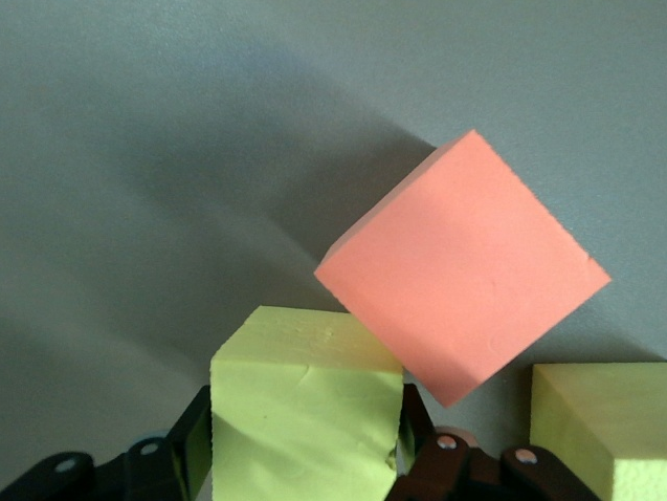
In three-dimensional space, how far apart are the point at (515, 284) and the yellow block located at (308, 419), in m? Roughly 0.074 meters.
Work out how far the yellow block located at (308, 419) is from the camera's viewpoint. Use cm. Roughly 12.6 centimeters.
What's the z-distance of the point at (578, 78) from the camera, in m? Roughly 0.159 meters.
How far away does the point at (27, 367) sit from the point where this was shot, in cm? Roughly 20.2 centimeters.
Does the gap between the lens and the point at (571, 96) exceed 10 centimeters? Yep.
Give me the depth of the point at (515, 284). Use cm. Roughly 11.1 centimeters.
